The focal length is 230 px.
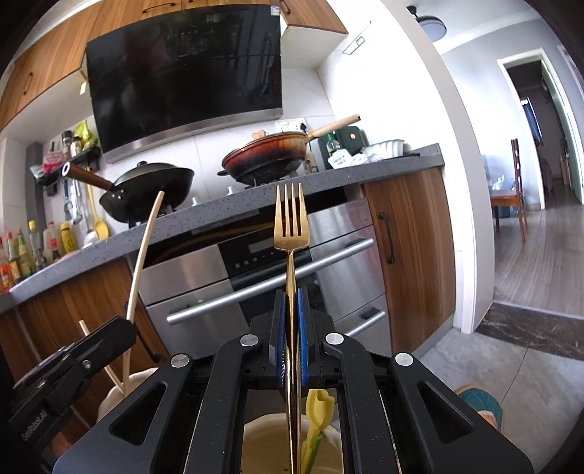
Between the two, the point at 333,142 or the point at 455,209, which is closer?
the point at 455,209

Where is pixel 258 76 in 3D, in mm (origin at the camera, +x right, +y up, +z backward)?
(-155, 755, -824)

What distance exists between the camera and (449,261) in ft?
2.478

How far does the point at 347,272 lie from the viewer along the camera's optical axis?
0.555 meters

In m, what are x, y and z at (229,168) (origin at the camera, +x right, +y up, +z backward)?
(-0.213, 0.247, -0.717)

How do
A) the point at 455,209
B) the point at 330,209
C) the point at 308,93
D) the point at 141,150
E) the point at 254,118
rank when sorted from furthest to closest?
the point at 308,93 → the point at 254,118 → the point at 141,150 → the point at 455,209 → the point at 330,209

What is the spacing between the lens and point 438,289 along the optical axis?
0.734 meters

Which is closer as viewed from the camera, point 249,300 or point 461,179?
point 249,300

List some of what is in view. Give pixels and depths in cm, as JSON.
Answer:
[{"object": "yellow tulip-shaped utensil", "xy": [319, 401], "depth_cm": 9.0}, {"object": "gold fork", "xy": [291, 226], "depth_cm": 16.9}]

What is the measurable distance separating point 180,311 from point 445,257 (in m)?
0.895

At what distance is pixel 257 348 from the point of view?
0.245 ft

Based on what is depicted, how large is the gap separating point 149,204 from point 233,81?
2.170 ft

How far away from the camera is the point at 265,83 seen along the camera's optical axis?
0.863 m

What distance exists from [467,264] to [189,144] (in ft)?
4.350

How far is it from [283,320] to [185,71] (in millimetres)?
1040

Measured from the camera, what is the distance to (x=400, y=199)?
621 millimetres

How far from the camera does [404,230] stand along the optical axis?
24.86 inches

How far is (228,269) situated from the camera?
1.479 feet
